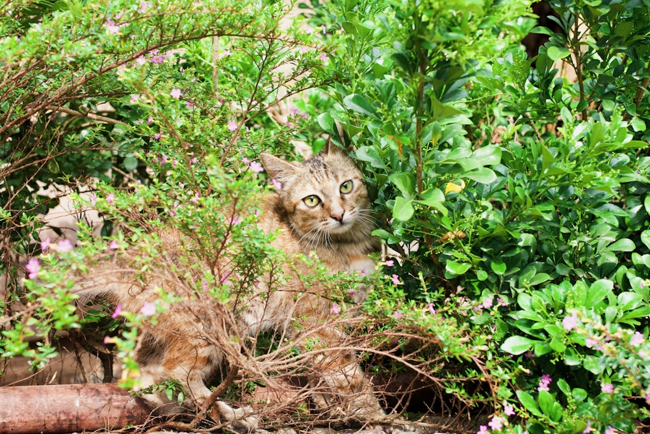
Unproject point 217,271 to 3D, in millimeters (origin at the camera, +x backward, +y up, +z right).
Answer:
(-2090, -217, -428)

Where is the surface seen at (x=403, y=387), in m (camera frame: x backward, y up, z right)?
(-2.61, -0.85, 0.39)

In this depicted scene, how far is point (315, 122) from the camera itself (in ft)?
10.9

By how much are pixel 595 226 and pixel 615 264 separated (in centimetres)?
20

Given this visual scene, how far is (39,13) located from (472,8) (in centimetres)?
225

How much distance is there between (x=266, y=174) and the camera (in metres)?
3.60

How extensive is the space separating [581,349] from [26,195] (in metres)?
3.02

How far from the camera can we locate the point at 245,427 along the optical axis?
2486 millimetres

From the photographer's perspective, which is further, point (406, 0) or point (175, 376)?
point (175, 376)

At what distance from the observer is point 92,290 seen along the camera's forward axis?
2.68 metres

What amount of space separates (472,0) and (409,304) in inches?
43.4

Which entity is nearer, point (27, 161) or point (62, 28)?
point (62, 28)

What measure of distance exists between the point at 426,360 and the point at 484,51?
1346mm

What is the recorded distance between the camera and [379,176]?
7.83 ft

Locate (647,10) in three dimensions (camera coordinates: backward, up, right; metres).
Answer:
(-2.16, 0.85, 1.33)

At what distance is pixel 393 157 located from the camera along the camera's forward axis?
2215 millimetres

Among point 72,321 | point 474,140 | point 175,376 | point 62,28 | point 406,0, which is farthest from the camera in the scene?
point 474,140

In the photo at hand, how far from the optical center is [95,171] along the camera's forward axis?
3281mm

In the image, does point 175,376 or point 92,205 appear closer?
point 92,205

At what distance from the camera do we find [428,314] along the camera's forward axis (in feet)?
6.84

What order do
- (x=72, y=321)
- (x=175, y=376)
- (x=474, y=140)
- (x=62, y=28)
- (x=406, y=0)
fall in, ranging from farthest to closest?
(x=474, y=140), (x=175, y=376), (x=62, y=28), (x=406, y=0), (x=72, y=321)

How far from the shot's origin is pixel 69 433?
7.92 ft

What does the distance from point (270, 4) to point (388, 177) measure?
0.99 metres
